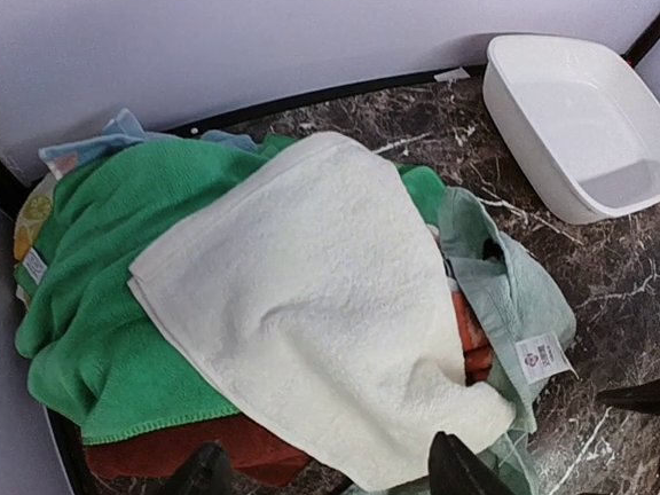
How far into the scene is the cream towel at pixel (308, 306), counting from the camera? Don't guess: give "skip" if it isn't shown.
Answer: From the viewpoint of this photo, the cream towel at pixel (308, 306) is 0.203 m away.
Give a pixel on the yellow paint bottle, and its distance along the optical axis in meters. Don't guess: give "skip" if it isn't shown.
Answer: skip
Tell me how far it is between the spot at pixel (374, 482) and the spot at pixel (336, 187).
Answer: Measured point to point, the spot at pixel (374, 482) and the spot at pixel (336, 187) are 0.204 m apart.
